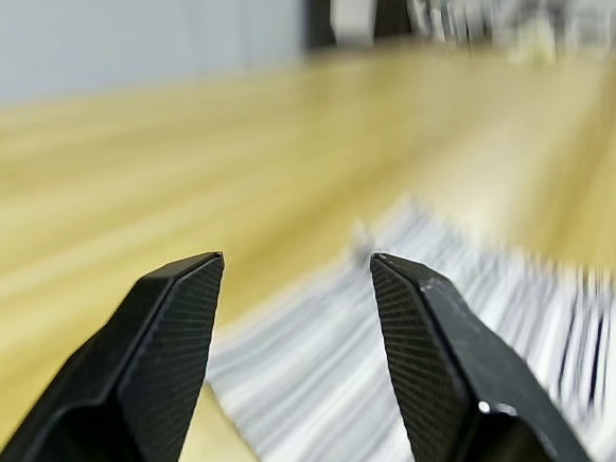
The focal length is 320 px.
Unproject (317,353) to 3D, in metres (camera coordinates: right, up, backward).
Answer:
(0.006, -0.073, -0.187)

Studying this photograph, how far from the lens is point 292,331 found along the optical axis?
0.651ft

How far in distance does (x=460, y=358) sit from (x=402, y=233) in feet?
0.773

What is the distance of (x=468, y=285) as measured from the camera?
227mm

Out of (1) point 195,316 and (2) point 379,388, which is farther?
(2) point 379,388

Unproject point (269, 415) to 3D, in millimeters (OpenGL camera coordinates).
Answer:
(-19, -94, -158)

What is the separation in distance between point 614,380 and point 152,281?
23.0 centimetres

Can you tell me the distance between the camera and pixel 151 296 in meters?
0.066

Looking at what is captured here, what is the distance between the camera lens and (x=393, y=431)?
15.4cm

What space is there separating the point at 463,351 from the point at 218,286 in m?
0.069

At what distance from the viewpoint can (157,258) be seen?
25.5cm

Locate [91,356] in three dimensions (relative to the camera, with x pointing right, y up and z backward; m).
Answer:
(-0.037, -0.022, -0.054)

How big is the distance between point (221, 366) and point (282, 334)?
4.0 centimetres

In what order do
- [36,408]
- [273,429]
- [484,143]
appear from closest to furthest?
[36,408]
[273,429]
[484,143]

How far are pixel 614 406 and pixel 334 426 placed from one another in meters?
0.141

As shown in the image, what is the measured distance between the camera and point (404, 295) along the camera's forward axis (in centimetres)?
7.1

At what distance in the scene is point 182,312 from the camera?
0.232 feet

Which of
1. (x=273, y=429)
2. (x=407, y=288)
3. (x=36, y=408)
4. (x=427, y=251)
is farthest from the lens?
(x=427, y=251)

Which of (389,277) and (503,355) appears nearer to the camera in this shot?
(503,355)

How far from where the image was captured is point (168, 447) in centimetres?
6.2

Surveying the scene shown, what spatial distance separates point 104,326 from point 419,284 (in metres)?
0.063

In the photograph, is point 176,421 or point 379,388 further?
point 379,388

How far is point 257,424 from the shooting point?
155 millimetres
